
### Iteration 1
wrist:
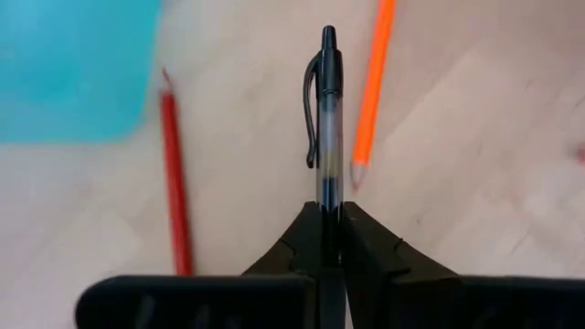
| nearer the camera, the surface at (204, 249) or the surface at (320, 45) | The surface at (204, 249) |
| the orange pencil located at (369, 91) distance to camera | 14.5 cm |
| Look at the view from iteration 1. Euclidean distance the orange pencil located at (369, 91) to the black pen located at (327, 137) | 5.5 cm |
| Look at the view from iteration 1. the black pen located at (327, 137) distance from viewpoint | 10.5 cm |

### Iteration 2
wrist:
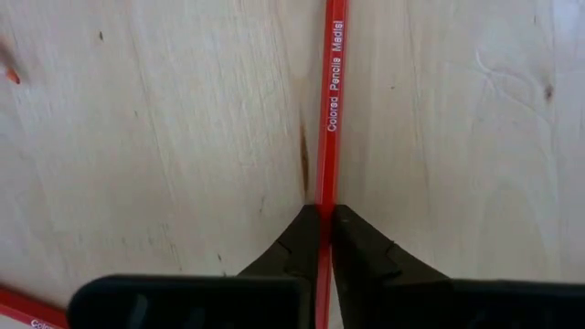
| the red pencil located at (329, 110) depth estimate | 8.9 cm |
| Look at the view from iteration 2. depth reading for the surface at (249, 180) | 9.4 cm |
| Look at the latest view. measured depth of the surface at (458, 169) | 9.4 cm |
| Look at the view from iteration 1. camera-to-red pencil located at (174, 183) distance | 13.7 cm |
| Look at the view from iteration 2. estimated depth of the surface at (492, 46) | 8.7 cm |
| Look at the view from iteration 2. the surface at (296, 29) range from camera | 8.6 cm |
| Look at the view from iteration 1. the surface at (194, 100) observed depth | 15.1 cm |
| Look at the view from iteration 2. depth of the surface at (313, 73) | 8.8 cm |
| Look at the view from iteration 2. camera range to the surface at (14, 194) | 9.4 cm |
